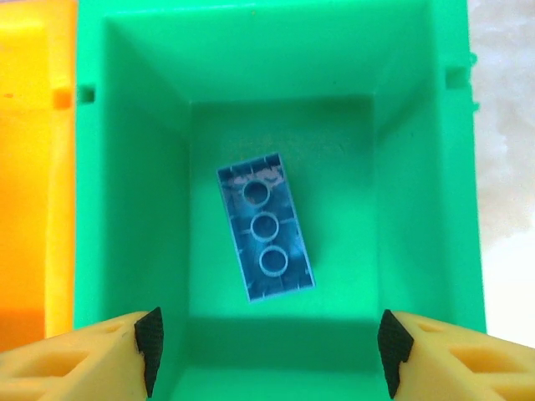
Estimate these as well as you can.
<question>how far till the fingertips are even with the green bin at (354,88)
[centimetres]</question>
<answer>9.7 centimetres</answer>
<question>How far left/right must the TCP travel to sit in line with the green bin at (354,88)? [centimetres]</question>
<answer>right: 4.1 centimetres</answer>
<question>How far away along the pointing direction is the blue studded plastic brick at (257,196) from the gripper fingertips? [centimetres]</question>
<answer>7.0 centimetres</answer>
